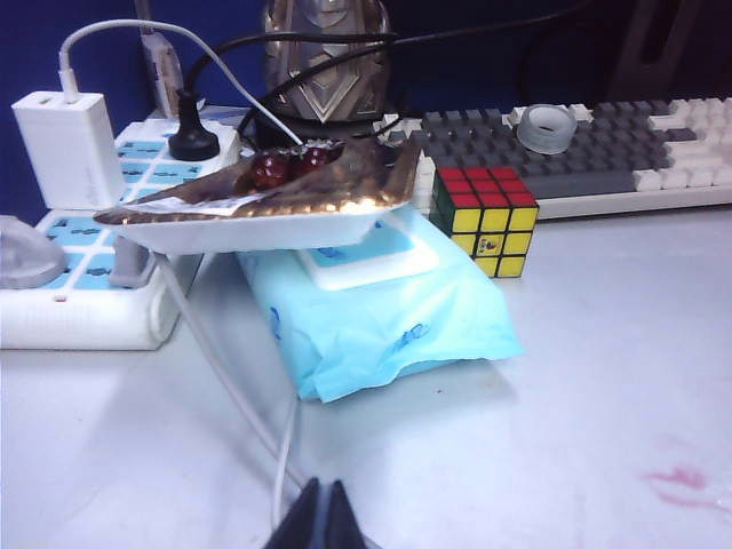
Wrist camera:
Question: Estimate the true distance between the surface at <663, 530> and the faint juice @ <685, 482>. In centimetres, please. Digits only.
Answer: 3

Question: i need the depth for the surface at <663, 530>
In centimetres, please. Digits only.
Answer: 22

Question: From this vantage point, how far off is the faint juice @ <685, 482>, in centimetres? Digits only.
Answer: 24

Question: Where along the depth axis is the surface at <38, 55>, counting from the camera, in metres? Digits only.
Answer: 0.38

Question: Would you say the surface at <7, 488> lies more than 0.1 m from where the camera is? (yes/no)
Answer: Yes

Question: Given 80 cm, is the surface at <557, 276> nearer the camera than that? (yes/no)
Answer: Yes

